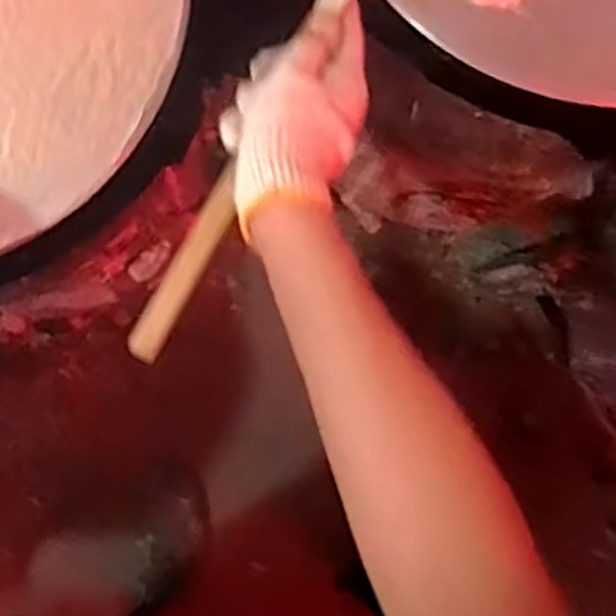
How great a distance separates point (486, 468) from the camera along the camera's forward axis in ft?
1.239

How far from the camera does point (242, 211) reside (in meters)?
0.452

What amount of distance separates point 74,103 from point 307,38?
0.148m

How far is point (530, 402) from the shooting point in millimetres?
1556

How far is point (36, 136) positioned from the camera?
1.585 feet

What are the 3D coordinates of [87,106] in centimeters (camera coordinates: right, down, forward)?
(-13.6, -12.5, 48.9)

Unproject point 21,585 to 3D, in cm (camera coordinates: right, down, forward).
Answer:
(-43.9, 41.4, 128.9)

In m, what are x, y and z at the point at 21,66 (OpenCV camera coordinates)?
(-0.177, -0.150, 0.484)

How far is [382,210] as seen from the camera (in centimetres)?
97.5

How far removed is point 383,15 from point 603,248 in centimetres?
54.2

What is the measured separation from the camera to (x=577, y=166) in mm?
725

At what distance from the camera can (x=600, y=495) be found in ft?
4.651

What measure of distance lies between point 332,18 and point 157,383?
0.885 m

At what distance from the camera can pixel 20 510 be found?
1.293 m

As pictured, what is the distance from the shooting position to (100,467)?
129.9 cm
